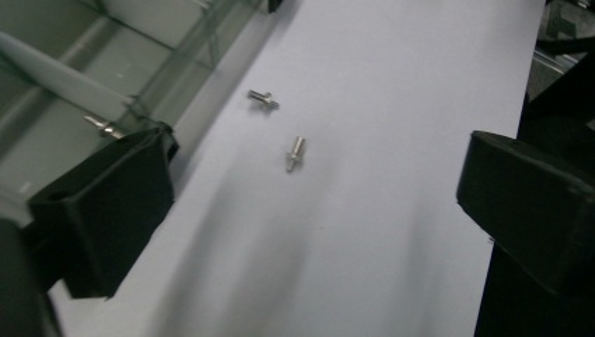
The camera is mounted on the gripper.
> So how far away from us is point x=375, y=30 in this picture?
Maybe 0.19 metres.
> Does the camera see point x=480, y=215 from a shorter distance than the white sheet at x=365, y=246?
Yes
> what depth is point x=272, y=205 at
Looks like 0.14 metres.
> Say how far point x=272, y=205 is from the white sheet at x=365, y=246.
Just about 0.05 metres.
